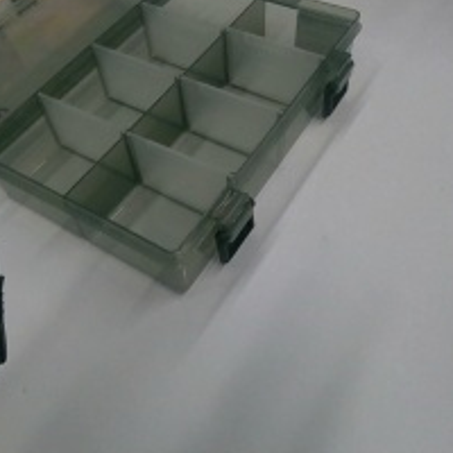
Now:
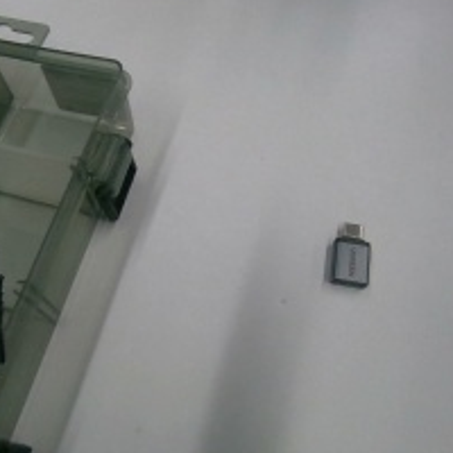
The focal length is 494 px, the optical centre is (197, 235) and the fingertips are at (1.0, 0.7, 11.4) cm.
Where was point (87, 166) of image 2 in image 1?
[327, 66]
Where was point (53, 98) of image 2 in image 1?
[293, 39]
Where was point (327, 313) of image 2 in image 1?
out of view
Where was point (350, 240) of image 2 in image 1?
out of view
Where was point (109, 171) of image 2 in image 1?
[338, 75]
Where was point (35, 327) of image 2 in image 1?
[262, 166]
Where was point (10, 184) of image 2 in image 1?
[259, 82]
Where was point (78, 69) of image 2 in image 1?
[325, 16]
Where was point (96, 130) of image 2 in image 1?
[333, 51]
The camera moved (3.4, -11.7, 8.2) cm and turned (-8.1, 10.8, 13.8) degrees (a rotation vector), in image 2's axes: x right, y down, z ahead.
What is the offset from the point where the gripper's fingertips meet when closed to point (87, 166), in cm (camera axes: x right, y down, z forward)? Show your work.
Same point in image 1: (327, 66)
Lens distortion: small
Corrected for the turn = (327, 66) rotated by (8.1, -10.8, -13.8) degrees = (183, -27)
Parallax in y = -27 - 166 = -193 px
Pixels from centre = -27 - 235 = -262 px
Depth = (focal length * move down - pixels from centre * move ahead) / parallax = (494 * (-11.7) - (-262) * 8.2) / (-193) = (-5779.8 - (-2148.4)) / (-193) = -3631.4 / (-193) = 18.8 cm
Right of the camera = (x - centre x) * depth / focal length = (87 - 197) * 18.8 / 494 = -4.2 cm
Down from the camera = (y - centre y) * depth / focal length = (166 - 235) * 18.8 / 494 = -2.6 cm
Offset = (right, down, depth) - fingertips = (-4.2, -2.6, 18.8) - (1.0, 0.7, 11.4) = (-5.2, -3.3, 7.4) cm
Would closing now pinch that exact spot? no
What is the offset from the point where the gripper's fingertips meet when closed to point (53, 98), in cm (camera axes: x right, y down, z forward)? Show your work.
Same point in image 1: (293, 39)
Lens distortion: small
Corrected for the turn = (293, 39) rotated by (8.1, -10.8, -13.8) degrees = (142, -52)
Parallax in y = -52 - 98 = -150 px
Pixels from centre = -52 - 235 = -287 px
Depth = (focal length * move down - pixels from centre * move ahead) / parallax = (494 * (-11.7) - (-287) * 8.2) / (-150) = (-5779.8 - (-2353.4)) / (-150) = -3426.4 / (-150) = 22.8 cm
Right of the camera = (x - centre x) * depth / focal length = (53 - 197) * 22.8 / 494 = -6.6 cm
Down from the camera = (y - centre y) * depth / focal length = (98 - 235) * 22.8 / 494 = -6.3 cm
Offset = (right, down, depth) - fingertips = (-6.6, -6.3, 22.8) - (1.0, 0.7, 11.4) = (-7.6, -7.0, 11.4) cm
Would closing now pinch that exact spot? no
